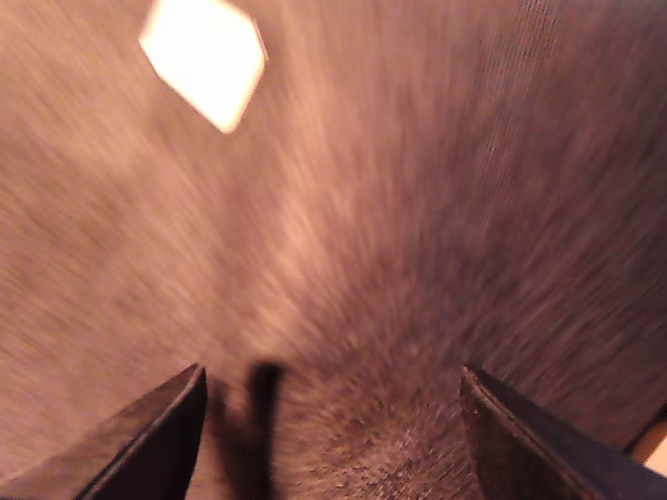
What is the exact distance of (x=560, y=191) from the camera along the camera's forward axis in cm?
19.0

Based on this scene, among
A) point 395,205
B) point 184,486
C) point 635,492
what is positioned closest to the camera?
point 635,492

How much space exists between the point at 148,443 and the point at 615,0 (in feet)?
0.639

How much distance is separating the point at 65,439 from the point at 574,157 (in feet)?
0.649

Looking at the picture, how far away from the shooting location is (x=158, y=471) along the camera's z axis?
102 millimetres

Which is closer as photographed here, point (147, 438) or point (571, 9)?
point (147, 438)

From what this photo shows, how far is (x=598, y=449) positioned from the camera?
92 millimetres

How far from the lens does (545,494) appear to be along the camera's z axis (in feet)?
0.303

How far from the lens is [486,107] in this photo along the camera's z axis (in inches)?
7.54

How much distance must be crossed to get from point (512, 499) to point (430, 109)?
0.413 feet

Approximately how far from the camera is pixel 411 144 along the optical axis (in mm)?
190

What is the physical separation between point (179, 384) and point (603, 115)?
0.158m

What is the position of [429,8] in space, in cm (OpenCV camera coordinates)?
(3.1, -8.0, 19.3)

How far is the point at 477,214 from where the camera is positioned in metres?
0.191

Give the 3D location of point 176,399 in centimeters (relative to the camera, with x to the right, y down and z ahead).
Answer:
(-3.0, 2.8, 10.9)

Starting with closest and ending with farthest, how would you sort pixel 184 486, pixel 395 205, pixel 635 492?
pixel 635 492 < pixel 184 486 < pixel 395 205

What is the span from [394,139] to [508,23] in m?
0.053

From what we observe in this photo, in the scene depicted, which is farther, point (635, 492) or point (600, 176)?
point (600, 176)

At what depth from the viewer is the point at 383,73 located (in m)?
0.191

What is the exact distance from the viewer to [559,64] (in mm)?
193

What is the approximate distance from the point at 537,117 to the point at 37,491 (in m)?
0.174

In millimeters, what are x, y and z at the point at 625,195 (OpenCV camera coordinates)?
(94, -17, 189)
